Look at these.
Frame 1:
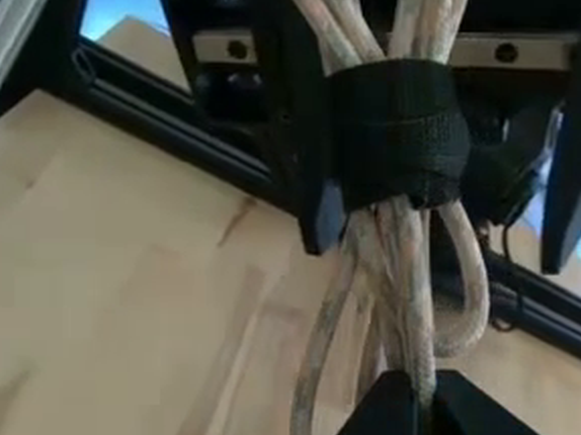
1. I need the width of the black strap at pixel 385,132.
2.2 centimetres
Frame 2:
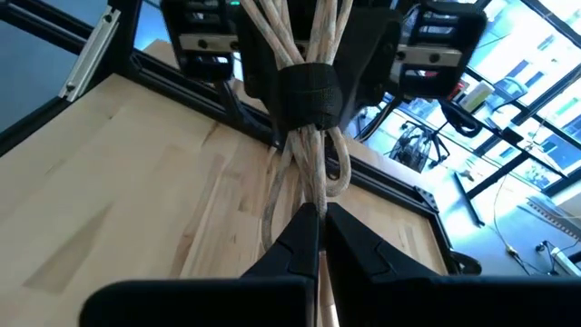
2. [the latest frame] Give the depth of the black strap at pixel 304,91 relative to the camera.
9.9 centimetres
